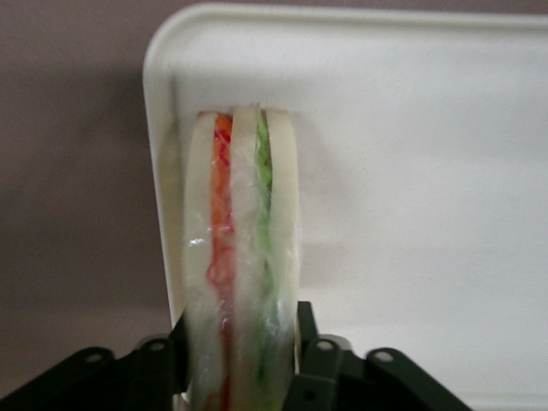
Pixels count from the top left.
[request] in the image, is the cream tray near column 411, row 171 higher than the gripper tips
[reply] Yes.
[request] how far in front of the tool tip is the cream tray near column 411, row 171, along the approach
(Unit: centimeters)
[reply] Only counting the approach direction, the cream tray near column 411, row 171 is forward of the fingertip plane by 3.2 cm.
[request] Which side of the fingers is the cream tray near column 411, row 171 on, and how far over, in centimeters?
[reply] The lateral shift required before the jaws line up with the cream tray near column 411, row 171 is 8.7 cm to the right.
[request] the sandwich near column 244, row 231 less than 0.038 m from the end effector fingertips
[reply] No
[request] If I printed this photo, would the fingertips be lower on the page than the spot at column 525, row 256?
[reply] Yes.
